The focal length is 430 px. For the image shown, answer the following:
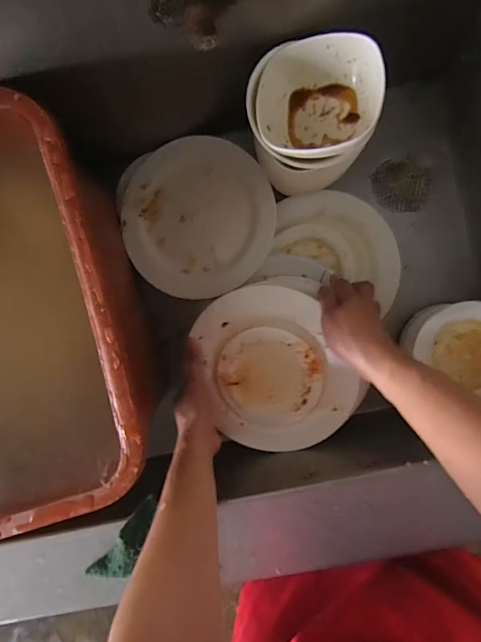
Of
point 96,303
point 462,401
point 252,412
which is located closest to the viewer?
point 462,401

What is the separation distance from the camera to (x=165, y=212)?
682 millimetres

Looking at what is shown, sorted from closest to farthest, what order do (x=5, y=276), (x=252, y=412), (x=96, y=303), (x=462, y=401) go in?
1. (x=462, y=401)
2. (x=96, y=303)
3. (x=5, y=276)
4. (x=252, y=412)

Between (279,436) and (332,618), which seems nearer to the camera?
(332,618)

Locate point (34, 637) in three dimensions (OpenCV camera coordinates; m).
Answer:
(-0.729, 1.116, 1.518)

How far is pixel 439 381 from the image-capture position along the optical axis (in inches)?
16.34

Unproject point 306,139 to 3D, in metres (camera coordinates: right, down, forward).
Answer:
(0.079, -0.216, 0.510)

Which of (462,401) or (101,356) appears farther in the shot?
(101,356)

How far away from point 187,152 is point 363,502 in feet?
1.798

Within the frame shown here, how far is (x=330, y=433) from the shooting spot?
2.033ft

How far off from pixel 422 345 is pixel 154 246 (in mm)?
428

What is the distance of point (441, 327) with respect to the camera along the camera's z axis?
59.4cm

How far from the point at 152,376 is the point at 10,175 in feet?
1.097

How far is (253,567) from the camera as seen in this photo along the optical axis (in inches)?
20.54

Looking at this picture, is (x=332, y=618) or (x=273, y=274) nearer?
(x=332, y=618)

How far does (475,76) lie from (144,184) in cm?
47.8

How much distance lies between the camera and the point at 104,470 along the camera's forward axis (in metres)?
0.452

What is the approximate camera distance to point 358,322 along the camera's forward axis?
1.611 feet

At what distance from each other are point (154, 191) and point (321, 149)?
0.303 meters

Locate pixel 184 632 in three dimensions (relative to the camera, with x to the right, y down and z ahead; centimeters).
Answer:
(-4.6, 25.4, 35.1)

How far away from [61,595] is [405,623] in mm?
418

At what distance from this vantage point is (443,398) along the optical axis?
40.3cm

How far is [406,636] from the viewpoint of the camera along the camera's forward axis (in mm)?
432
